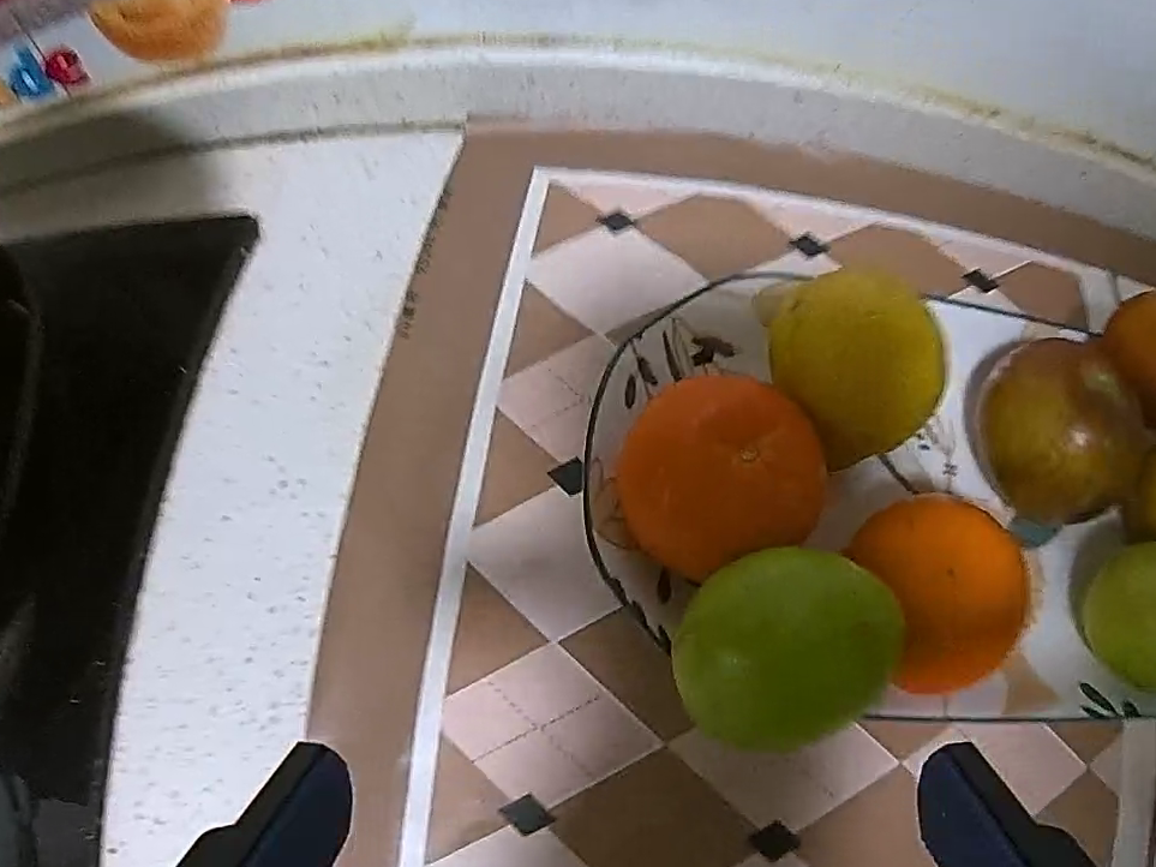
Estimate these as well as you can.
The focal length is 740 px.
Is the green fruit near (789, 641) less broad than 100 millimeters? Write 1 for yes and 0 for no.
1

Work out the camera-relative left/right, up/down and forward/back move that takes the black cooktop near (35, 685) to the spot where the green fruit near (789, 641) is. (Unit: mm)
285 right, 37 up, 58 back

